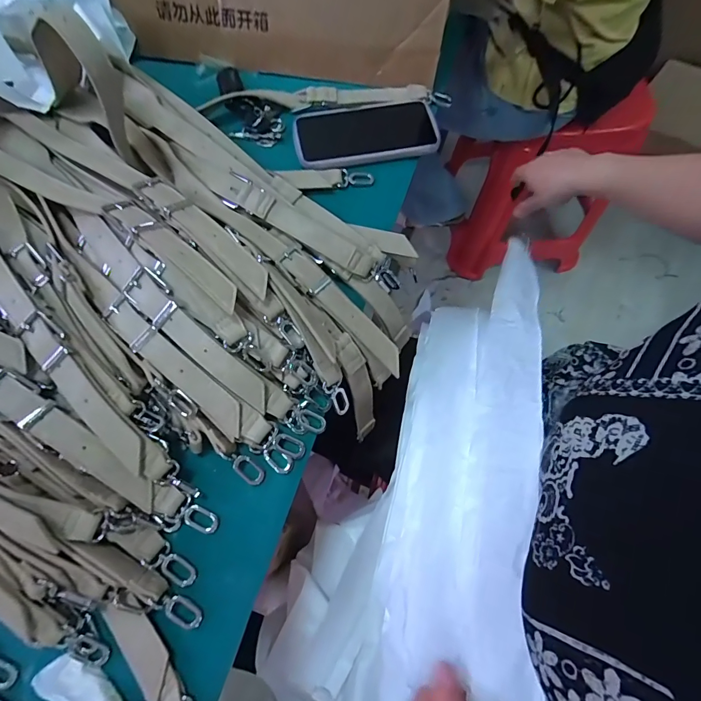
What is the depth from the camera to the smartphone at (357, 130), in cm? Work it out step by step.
Edge pixels: (294, 143), (437, 125)
Actual span across the line of sight ~ 17.2 cm
Span in the image = sqrt((437 - 294)**2 + (143 - 125)**2) = 144 px
Focal length ~ 390 px
Distance from the camera = focal length * actual span / span in the image = 390 * 17.2 / 144 = 46.6 cm
